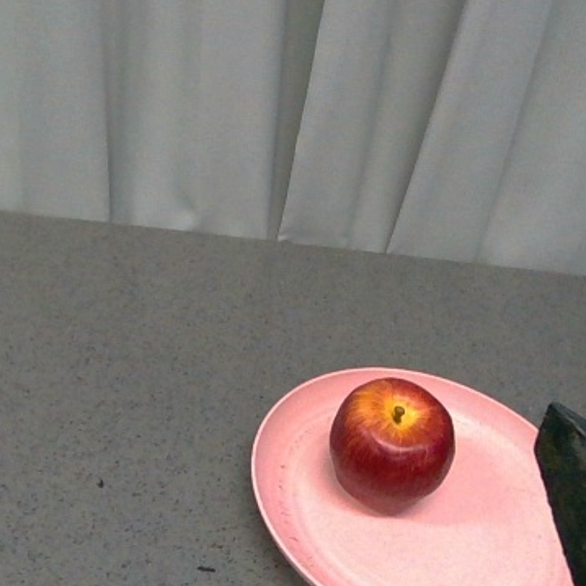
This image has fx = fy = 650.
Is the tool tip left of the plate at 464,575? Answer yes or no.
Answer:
Yes.
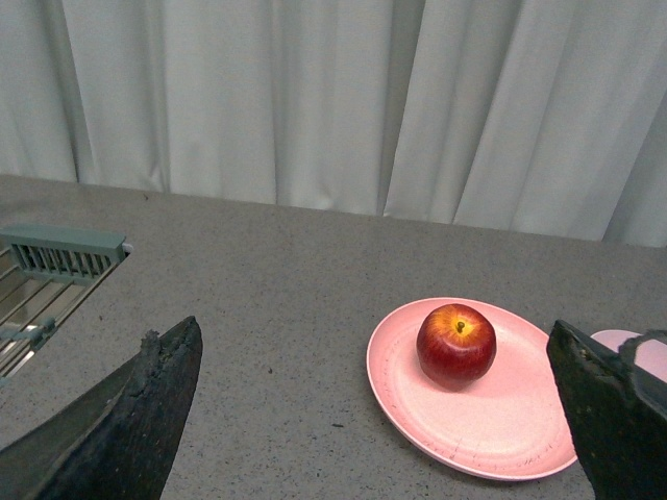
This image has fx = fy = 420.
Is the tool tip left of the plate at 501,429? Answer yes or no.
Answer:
Yes.
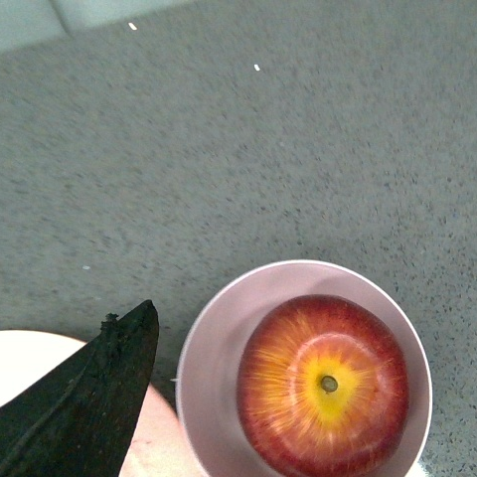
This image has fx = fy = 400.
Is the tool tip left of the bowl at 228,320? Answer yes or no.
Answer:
No.
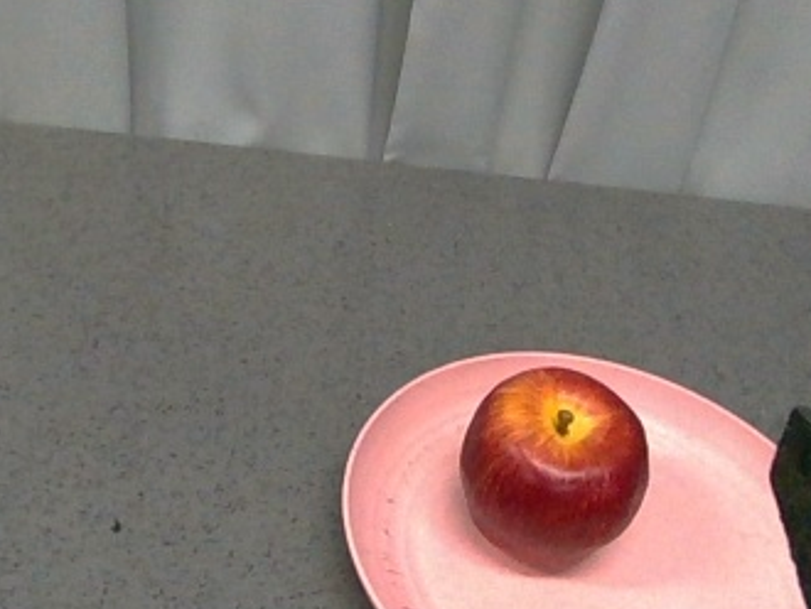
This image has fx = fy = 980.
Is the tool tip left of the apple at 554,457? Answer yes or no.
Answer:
Yes.
